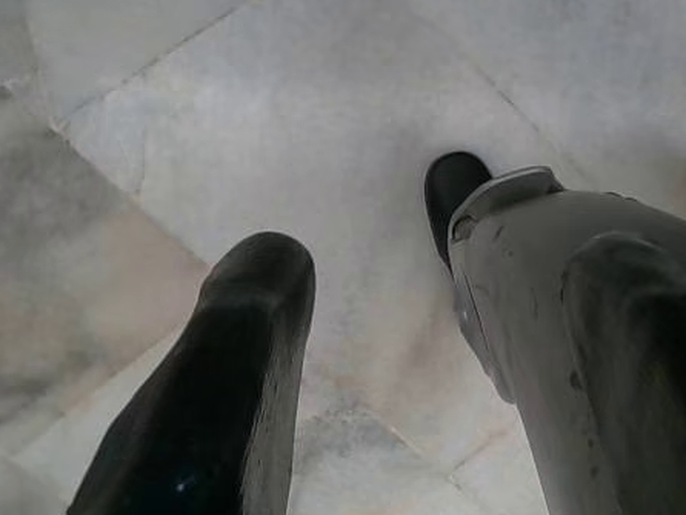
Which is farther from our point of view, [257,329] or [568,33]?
[568,33]

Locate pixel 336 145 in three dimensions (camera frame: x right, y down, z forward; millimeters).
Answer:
(-5, -104, 578)

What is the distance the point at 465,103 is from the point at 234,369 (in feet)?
1.756

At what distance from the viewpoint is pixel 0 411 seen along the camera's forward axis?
2.188ft

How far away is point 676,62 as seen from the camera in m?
0.540

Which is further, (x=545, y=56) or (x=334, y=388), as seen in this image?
(x=334, y=388)

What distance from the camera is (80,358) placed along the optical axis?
64.3cm

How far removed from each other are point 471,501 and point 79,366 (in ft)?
1.384

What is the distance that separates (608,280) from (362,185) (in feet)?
1.650

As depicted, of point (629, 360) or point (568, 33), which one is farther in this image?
point (568, 33)

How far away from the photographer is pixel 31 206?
0.616m

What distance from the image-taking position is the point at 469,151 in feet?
1.876

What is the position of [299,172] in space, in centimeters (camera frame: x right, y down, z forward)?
(-4.0, -7.9, 58.5)

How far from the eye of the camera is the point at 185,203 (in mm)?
600

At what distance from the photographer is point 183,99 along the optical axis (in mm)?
579

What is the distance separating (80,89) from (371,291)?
32.9 cm

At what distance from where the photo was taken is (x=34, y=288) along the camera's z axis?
0.633 m

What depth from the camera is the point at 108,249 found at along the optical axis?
61.6cm

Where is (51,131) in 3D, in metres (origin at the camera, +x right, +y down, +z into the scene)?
(-0.271, -0.118, 0.598)

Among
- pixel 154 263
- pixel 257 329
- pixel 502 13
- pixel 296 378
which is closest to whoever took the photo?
pixel 257 329

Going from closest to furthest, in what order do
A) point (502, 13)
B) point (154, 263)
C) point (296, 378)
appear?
point (296, 378), point (502, 13), point (154, 263)

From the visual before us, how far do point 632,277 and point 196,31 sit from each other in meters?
0.552

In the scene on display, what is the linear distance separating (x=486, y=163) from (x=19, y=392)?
1.712ft
